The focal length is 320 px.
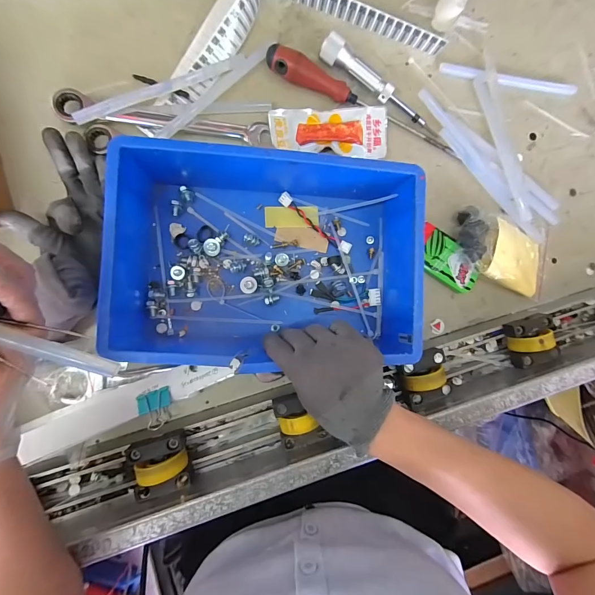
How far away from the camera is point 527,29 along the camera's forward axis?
423 mm

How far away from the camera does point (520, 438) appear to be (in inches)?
25.98

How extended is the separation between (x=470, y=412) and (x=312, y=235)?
0.256 metres

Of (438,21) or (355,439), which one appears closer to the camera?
(355,439)

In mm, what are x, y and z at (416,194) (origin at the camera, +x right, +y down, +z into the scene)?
(120, -104, 311)

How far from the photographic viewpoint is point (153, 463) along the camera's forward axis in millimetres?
318

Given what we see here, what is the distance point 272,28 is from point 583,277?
52.9 centimetres

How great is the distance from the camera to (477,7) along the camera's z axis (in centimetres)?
41.1

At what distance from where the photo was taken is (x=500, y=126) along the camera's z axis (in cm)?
40.2

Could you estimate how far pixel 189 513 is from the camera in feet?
0.950

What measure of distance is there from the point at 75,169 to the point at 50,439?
0.901 ft

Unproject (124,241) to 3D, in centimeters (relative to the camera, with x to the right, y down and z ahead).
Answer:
(-16.2, -5.3, 30.1)

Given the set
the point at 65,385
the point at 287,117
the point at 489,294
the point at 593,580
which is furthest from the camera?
the point at 489,294

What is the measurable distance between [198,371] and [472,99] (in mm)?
490

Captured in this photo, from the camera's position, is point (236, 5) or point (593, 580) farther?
point (236, 5)

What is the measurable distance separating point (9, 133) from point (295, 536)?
51.3 cm

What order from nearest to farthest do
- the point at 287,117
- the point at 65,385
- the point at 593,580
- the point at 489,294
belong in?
the point at 593,580 → the point at 65,385 → the point at 287,117 → the point at 489,294

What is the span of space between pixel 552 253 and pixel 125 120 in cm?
56.4

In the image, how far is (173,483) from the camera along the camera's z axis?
0.314 meters

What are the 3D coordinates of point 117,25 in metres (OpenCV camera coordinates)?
(-0.210, -0.320, 0.368)

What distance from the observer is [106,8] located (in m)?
0.361

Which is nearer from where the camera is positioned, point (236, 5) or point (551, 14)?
point (236, 5)

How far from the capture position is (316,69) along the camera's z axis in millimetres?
360
